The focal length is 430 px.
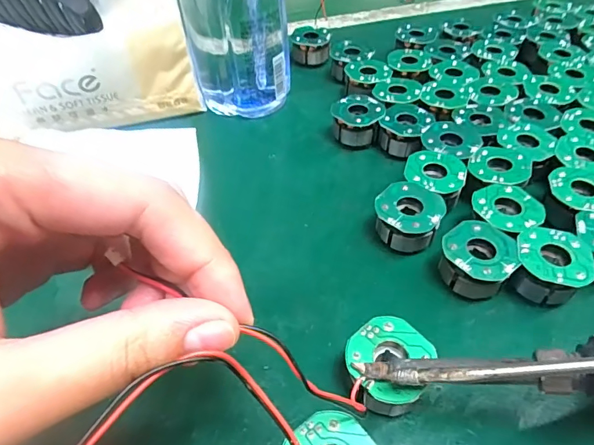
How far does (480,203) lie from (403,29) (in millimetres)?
189

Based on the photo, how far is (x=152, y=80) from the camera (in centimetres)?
26.7

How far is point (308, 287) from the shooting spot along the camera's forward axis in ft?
0.654

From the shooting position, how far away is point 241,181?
24.4cm

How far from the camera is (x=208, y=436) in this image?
15.3cm

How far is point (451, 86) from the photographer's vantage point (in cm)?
27.3

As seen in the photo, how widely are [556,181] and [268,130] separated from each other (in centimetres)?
16.8

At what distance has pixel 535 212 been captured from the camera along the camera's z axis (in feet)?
0.650

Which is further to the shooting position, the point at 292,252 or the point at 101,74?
the point at 101,74

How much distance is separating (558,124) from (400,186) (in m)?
0.111

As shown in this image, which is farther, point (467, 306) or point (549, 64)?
point (549, 64)

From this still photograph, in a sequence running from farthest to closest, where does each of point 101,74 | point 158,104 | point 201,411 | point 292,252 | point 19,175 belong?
1. point 158,104
2. point 101,74
3. point 292,252
4. point 201,411
5. point 19,175

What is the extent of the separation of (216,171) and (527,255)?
0.165 metres

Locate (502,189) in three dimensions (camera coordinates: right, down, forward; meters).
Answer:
(0.101, -0.016, 0.209)

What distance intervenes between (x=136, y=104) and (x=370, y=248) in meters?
0.178

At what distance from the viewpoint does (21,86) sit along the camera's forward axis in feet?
0.787

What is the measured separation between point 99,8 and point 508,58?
26.7 cm

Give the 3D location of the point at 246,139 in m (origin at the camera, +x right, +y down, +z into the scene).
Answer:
(-0.032, -0.053, 0.273)

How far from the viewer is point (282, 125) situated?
285 mm

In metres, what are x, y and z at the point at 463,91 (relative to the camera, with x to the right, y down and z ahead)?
(0.105, -0.083, 0.269)

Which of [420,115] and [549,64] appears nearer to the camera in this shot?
[420,115]

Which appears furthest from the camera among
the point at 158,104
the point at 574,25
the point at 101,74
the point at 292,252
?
the point at 574,25

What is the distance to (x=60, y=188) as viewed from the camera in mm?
86
